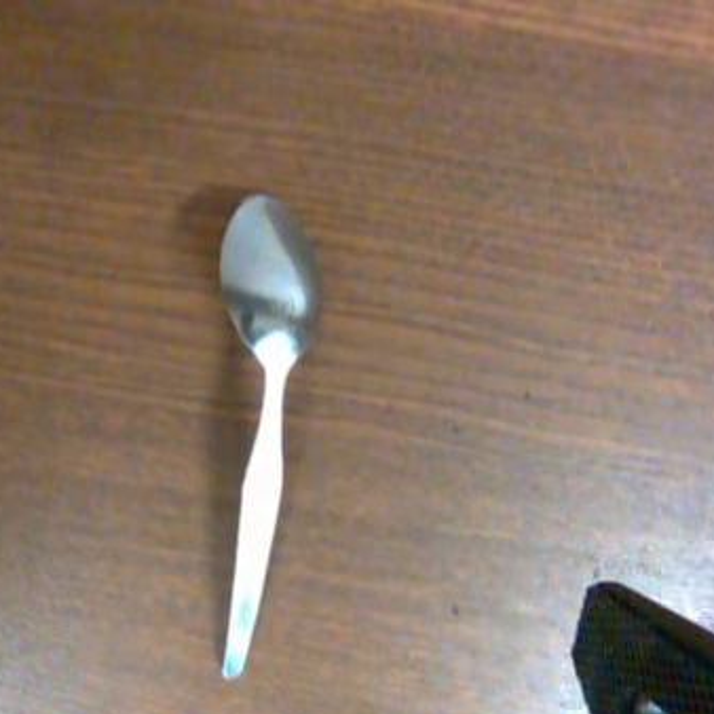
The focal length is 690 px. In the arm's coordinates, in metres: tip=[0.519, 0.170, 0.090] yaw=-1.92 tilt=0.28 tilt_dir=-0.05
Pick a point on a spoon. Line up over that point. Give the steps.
Spoon: at (271, 282)
Where the gripper would land: (283, 449)
Offset right in the picture ≈ -0.004 m
Offset up in the picture ≈ 0.043 m
Picture right, in the arm's axes = (cos(yaw), sin(yaw)) = (cos(-1.92), sin(-1.92)) = (-0.342, -0.940)
Picture up, in the arm's axes = (-sin(yaw), cos(yaw)) = (0.940, -0.342)
Move = offset right × picture right + offset up × picture up = -0.004 × (-0.342, -0.940) + 0.043 × (0.940, -0.342) = (0.042, -0.011) m
New position = tip + move = (0.519, 0.170) + (0.042, -0.011) = (0.561, 0.159) m
Length of the move = √(0.042² + (-0.011)²) = 0.043 m
Lined up already (within 0.02 m)? 0.043 ≥ 0.02, so no
